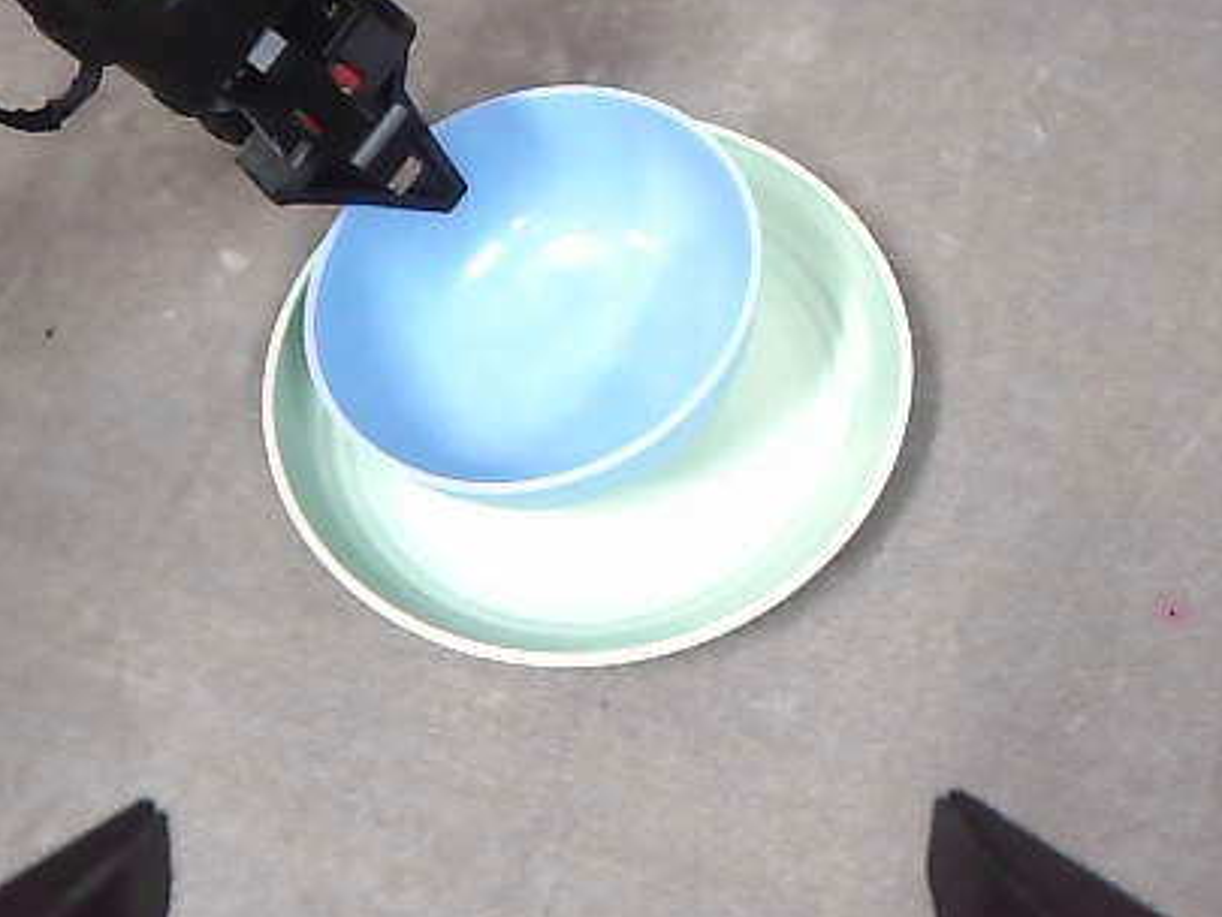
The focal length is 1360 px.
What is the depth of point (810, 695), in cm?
38.9
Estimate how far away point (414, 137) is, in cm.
39.5
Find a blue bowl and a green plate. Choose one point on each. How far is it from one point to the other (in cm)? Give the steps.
Blue bowl: pixel (529, 339), depth ~ 44.6 cm
Green plate: pixel (656, 565), depth ~ 40.8 cm
Offset across the image ~ 8.3 cm
Depth offset = 44.6 - 40.8 = 3.8 cm
Total distance = sqrt(offset across the image**2 + depth offset**2) = sqrt(8.3**2 + 3.8**2) = 9.1 cm
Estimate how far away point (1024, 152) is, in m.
0.47
